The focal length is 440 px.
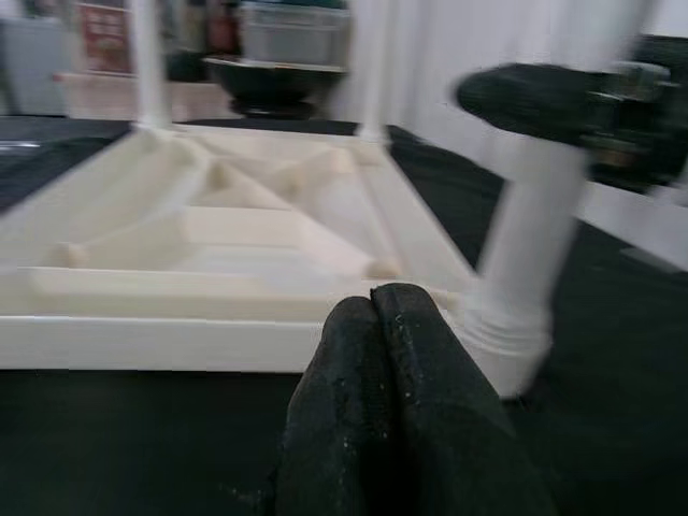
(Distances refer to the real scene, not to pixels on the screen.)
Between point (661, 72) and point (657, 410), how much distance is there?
0.185 metres

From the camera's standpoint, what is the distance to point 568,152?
175 mm

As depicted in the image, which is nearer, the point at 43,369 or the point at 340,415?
the point at 340,415

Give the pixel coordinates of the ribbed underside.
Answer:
(246, 215)

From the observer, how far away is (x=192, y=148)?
497 mm

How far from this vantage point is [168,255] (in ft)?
1.016

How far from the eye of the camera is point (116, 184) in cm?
38.5

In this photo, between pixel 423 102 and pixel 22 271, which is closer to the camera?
pixel 22 271

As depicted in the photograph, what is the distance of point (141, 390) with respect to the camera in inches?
8.20

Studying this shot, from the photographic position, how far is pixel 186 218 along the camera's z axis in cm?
32.1

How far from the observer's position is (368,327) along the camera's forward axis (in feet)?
0.254

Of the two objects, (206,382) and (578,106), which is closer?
(578,106)

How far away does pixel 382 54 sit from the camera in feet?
1.771

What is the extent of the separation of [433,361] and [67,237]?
0.988ft

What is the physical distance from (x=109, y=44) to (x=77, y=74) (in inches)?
4.15

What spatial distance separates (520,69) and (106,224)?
0.990ft

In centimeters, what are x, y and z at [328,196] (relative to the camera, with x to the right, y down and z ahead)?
(-2.1, -7.8, 44.5)

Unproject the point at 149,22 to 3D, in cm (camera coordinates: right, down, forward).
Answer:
(-22.4, -28.3, 48.2)
